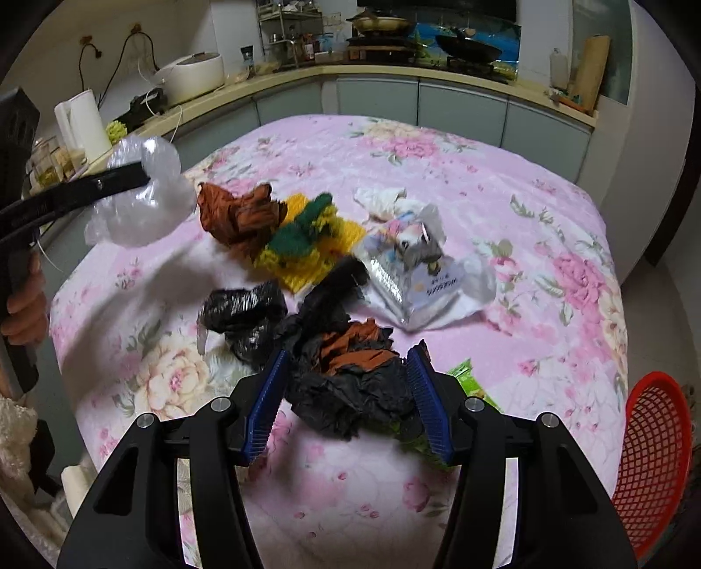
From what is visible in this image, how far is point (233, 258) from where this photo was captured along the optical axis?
0.759ft

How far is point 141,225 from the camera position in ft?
0.448

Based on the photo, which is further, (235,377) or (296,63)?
(296,63)

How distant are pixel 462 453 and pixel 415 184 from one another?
294 millimetres

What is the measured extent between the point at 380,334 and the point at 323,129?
0.420 metres

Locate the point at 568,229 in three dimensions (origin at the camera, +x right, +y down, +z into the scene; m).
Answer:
(0.258, -0.068, 0.232)

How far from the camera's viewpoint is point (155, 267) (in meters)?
0.234

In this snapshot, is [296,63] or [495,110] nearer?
[495,110]

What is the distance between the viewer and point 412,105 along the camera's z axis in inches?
35.61

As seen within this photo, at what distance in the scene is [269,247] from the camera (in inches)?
7.11

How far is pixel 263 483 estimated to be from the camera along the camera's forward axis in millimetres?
114

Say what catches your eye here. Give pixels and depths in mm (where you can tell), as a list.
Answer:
- red mesh basket [653,459]
- black bag [246,310]: 143 mm
- green wrapper [464,376]
- printed clear packet [420,267]
- orange wad [236,215]: 161 mm

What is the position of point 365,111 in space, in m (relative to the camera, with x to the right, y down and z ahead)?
(0.075, -0.777, 1.006)

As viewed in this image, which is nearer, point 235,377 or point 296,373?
point 296,373

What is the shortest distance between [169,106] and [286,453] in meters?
1.263

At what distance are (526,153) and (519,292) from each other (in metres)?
1.031

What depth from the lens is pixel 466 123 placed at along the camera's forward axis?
2.823 ft

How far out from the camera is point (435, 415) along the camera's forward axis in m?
0.075
